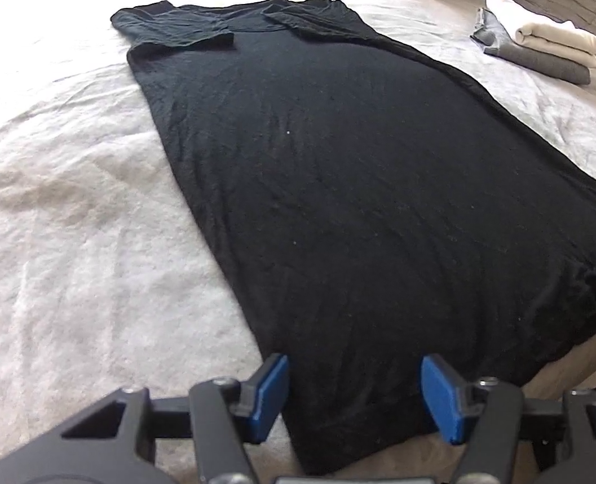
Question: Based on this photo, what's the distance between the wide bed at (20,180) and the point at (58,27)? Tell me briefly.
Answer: Approximately 370 millimetres.

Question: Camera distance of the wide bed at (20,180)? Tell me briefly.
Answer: Estimated at 233 millimetres.

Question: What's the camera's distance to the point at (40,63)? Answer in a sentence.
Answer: I'd estimate 368 millimetres.

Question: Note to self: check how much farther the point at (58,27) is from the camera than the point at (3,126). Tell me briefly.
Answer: About 179 millimetres further away.

